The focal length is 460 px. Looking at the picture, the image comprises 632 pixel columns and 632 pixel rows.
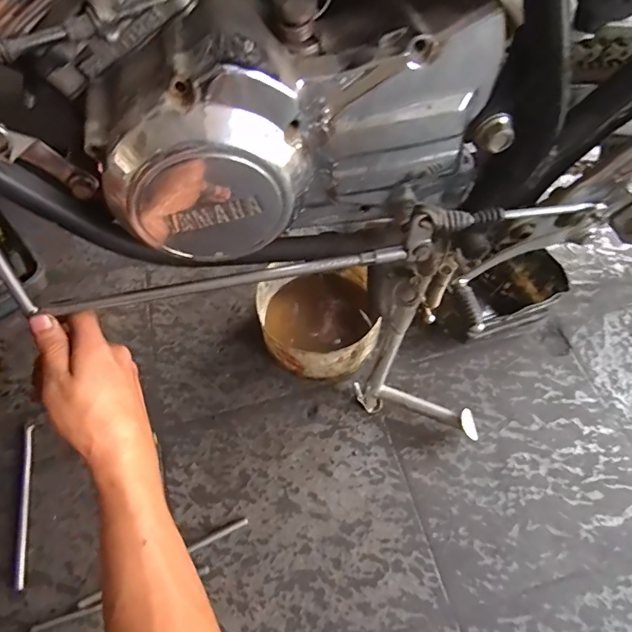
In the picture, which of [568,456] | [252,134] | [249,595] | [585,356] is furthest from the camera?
[585,356]

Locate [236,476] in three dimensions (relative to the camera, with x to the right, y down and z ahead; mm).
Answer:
(-103, 207, 593)

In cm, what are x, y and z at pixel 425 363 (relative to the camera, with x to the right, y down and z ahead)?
(15.9, 6.9, 66.7)

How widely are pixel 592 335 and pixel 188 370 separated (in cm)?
60.1

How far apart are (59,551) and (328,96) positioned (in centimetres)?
59.4

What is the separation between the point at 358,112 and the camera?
278mm

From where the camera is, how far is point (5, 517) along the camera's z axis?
570mm

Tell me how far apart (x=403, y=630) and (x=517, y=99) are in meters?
0.527

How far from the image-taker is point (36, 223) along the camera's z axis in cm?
79.0

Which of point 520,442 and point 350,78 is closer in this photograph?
point 350,78

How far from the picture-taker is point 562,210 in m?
0.337

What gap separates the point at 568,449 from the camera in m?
0.599

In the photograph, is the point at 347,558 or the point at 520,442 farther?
the point at 520,442

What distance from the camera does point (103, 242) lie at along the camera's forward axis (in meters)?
0.364

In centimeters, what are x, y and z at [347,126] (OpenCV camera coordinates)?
(1.9, -11.6, 28.2)

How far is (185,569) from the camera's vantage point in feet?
1.037

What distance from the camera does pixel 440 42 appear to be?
0.845 ft

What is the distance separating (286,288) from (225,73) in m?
0.473

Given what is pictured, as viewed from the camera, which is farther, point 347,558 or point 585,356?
point 585,356

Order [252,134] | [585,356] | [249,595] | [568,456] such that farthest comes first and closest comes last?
[585,356], [568,456], [249,595], [252,134]

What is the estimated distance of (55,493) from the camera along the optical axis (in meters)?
0.589

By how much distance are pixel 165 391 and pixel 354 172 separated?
1.542 feet

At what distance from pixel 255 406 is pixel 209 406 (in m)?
0.064
